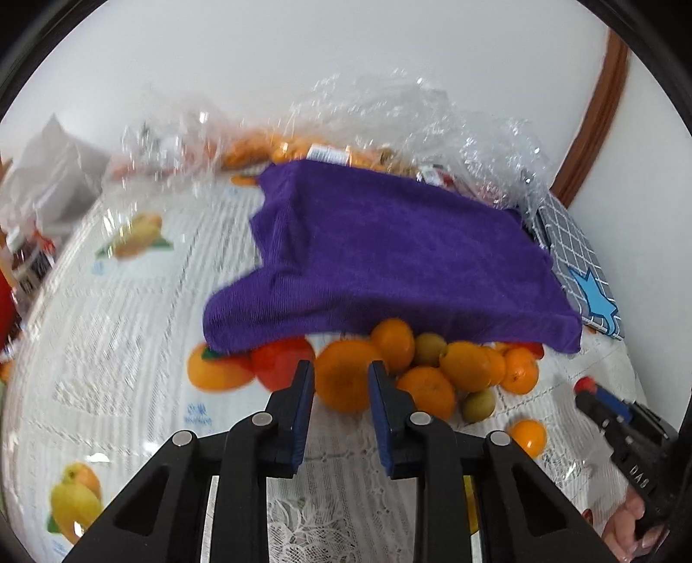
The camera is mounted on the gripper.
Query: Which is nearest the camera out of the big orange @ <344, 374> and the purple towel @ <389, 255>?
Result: the big orange
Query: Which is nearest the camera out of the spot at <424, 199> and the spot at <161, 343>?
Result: the spot at <161, 343>
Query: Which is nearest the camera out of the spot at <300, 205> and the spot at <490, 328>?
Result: the spot at <490, 328>
